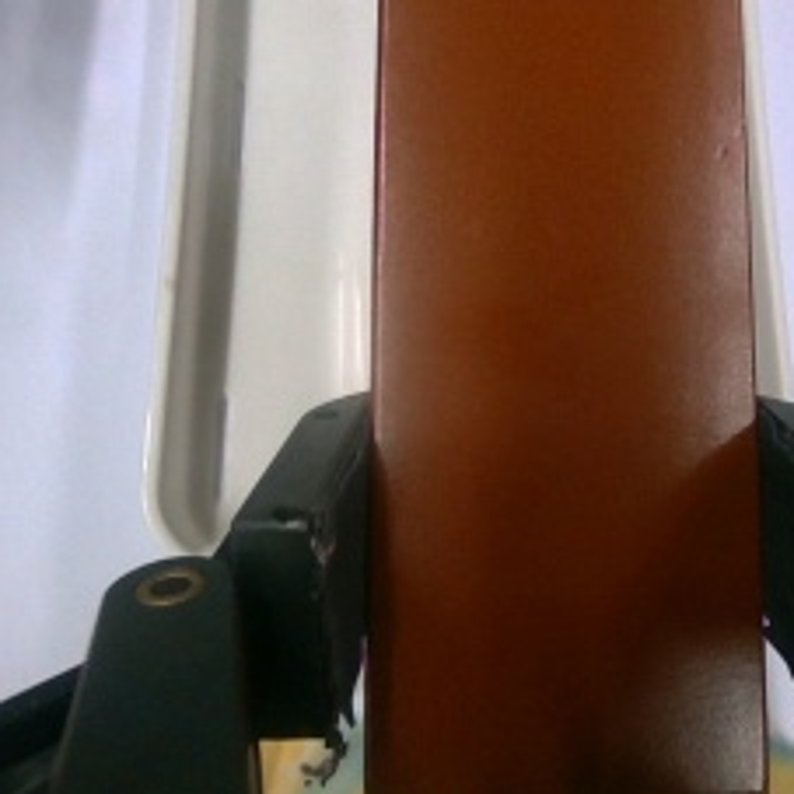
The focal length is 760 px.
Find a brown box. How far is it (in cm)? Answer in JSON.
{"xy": [564, 400], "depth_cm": 8.4}
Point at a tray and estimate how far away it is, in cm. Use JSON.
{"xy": [204, 313], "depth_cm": 25.1}
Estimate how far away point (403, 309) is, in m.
0.088
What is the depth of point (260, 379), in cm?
25.6
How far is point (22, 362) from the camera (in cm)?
24.3
